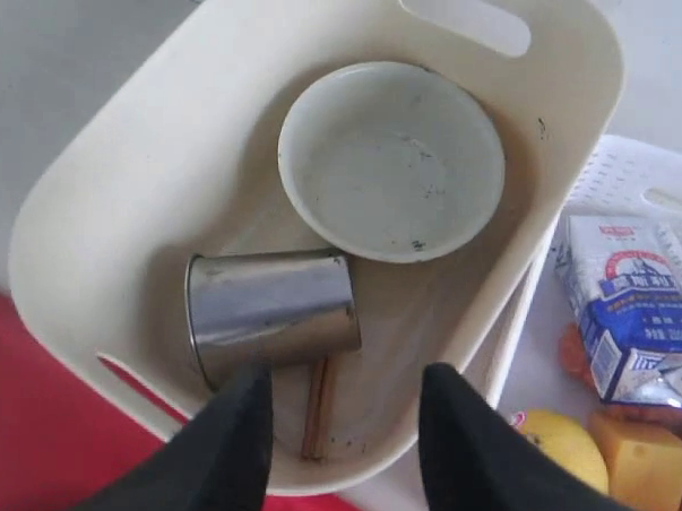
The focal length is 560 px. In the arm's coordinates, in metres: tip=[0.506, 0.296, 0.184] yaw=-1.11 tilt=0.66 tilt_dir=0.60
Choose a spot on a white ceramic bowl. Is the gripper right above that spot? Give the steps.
White ceramic bowl: pixel (393, 157)
Spot straight below the gripper: (375, 414)
Error right in the picture ≈ 0.012 m
Error up in the picture ≈ 0.159 m
Picture right, in the arm's axes = (cos(yaw), sin(yaw)) = (cos(-1.11), sin(-1.11)) = (0.445, -0.896)
Picture up, in the arm's axes = (-sin(yaw), cos(yaw)) = (0.896, 0.445)
Move = error right · picture right + error up · picture up = 0.012 · (0.445, -0.896) + 0.159 · (0.896, 0.445) = (0.148, 0.060) m
Goal = tip + move = (0.506, 0.296) + (0.148, 0.060) = (0.654, 0.356) m
Length of the move = √(0.148² + 0.060²) = 0.160 m
Lined up (within 0.02 m)? 0.160 ≥ 0.02, so no
